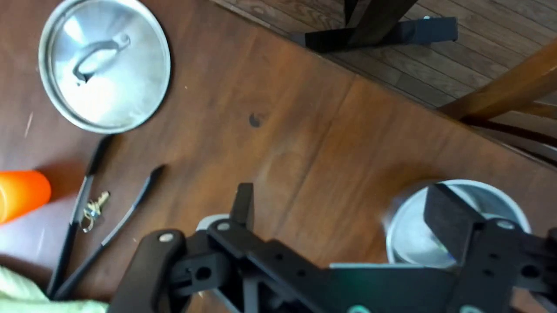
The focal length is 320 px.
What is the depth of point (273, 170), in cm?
45.5
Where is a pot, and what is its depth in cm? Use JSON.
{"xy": [411, 231], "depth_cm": 43.7}
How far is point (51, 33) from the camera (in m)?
0.455
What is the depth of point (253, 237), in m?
0.109
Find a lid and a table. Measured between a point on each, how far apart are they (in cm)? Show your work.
Lid: pixel (105, 61), depth ≈ 45.1 cm
Table: pixel (209, 108), depth ≈ 45.2 cm
Offset across the image ≈ 16.2 cm
Depth offset = 45.2 - 45.1 = 0.1 cm
Straight-line distance = √(offset across the image² + depth offset²) = √(16.2² + 0.1²) = 16.2 cm
